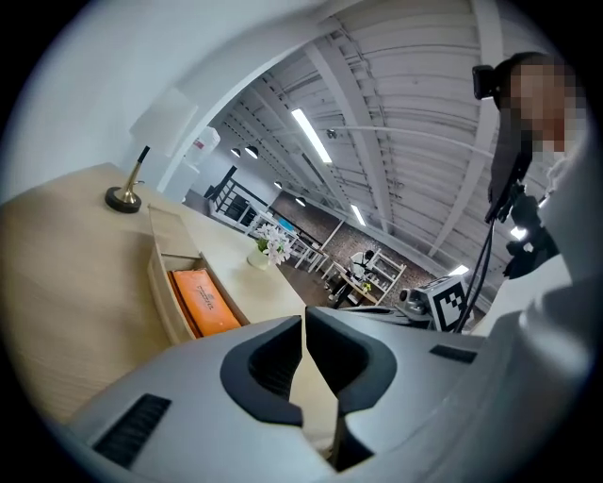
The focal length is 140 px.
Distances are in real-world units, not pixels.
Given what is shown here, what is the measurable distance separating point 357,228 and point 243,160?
4751 mm

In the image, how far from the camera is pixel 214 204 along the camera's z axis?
3.538 m

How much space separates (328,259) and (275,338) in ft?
15.508

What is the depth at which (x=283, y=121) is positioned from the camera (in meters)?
2.786

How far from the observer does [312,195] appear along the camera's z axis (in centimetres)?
491.7

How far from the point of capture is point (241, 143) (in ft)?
14.620

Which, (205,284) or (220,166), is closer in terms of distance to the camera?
(205,284)

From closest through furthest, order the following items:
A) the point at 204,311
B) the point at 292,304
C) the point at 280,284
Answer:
the point at 204,311 → the point at 292,304 → the point at 280,284

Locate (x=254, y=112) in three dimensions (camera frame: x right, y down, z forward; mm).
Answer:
(-1438, -3851, 3328)

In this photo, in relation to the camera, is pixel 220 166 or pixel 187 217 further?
pixel 220 166

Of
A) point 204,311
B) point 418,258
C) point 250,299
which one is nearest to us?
point 204,311

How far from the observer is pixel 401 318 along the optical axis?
0.484 feet

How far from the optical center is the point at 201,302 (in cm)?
20.0

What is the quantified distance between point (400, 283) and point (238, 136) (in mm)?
7569

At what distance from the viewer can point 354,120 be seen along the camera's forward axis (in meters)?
1.546

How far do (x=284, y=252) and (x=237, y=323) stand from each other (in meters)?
0.438

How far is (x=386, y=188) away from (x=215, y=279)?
11.665 feet

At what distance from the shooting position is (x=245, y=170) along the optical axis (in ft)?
15.265

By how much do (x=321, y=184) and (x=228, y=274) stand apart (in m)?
4.703

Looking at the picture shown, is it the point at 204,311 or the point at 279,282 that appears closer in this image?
the point at 204,311

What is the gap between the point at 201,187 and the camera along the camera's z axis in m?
4.208

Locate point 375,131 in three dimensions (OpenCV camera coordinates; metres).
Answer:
(1.211, -1.796, 1.865)

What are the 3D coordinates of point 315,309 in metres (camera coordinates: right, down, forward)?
(0.009, 0.051, 0.096)
